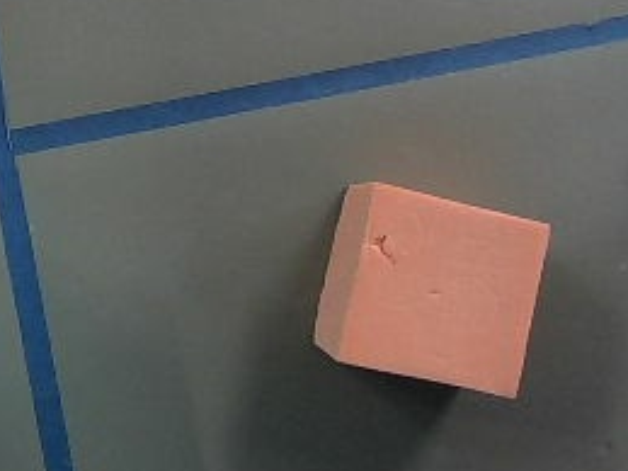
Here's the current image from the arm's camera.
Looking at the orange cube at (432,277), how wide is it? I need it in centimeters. 7.0 cm.
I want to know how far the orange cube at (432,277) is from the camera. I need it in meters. 0.375 m.
